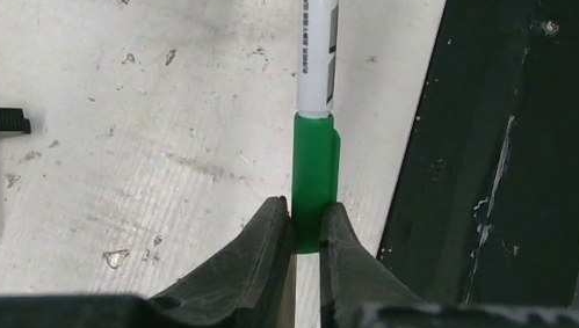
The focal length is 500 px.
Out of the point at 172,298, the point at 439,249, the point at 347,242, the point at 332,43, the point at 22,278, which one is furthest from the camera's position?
the point at 439,249

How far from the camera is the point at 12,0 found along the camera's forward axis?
0.999 ft

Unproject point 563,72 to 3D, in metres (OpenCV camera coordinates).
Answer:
(0.190, -0.064, 0.333)

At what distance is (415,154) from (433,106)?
0.035m

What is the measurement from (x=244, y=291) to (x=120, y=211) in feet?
0.767

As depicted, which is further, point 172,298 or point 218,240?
point 218,240

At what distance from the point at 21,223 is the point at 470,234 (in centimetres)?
26.7

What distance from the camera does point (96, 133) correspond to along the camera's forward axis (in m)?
0.301

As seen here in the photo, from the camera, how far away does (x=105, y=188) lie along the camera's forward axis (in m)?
0.298

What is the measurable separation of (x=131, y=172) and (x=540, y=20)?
28.9 cm

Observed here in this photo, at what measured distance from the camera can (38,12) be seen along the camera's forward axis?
30.5cm

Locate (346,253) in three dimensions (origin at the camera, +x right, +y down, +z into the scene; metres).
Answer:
(0.011, 0.018, 0.099)

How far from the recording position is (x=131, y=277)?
11.57 inches

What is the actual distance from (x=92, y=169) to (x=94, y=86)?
5.0 centimetres

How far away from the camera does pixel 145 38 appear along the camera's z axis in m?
0.309

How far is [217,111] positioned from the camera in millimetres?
309

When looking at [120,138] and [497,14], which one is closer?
[120,138]

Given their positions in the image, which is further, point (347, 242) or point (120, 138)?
point (120, 138)

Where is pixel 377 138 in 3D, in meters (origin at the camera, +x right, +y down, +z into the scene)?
(0.057, -0.016, 0.316)

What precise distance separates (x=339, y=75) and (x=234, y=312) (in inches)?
10.41

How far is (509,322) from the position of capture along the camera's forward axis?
33mm

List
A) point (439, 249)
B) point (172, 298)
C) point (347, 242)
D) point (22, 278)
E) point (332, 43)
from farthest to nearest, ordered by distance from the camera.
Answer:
point (439, 249)
point (22, 278)
point (332, 43)
point (347, 242)
point (172, 298)

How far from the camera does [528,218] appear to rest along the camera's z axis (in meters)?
0.319
